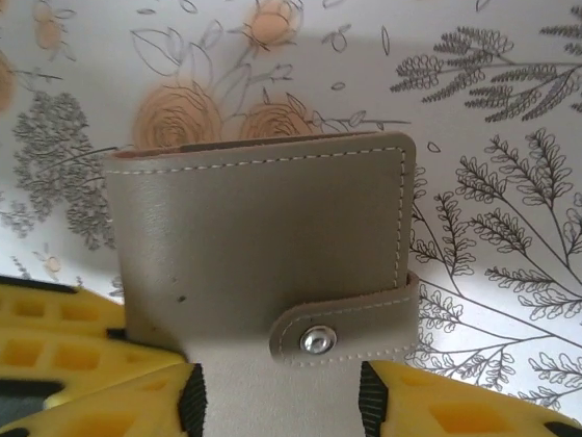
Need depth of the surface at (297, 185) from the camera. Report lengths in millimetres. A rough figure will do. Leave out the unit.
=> 92
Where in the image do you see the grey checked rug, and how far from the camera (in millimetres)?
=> No grey checked rug visible
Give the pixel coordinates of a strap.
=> (344, 324)
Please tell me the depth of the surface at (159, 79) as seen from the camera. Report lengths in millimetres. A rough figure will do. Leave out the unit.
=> 155
